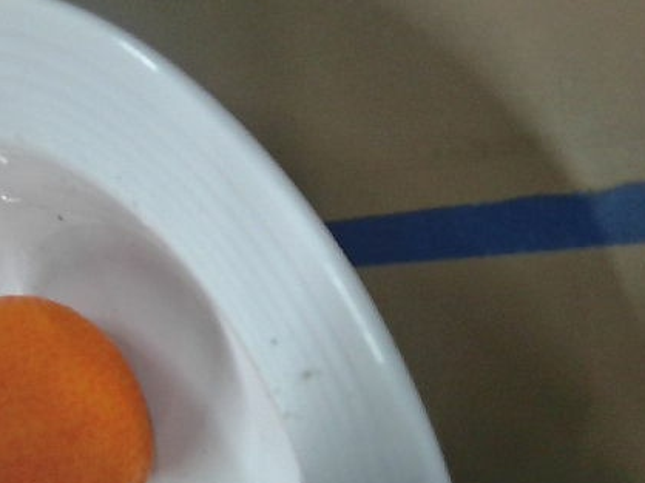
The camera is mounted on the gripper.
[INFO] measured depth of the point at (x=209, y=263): 11.6 cm.
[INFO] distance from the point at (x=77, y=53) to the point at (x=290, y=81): 4.1 cm.
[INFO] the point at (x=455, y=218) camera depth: 13.2 cm.
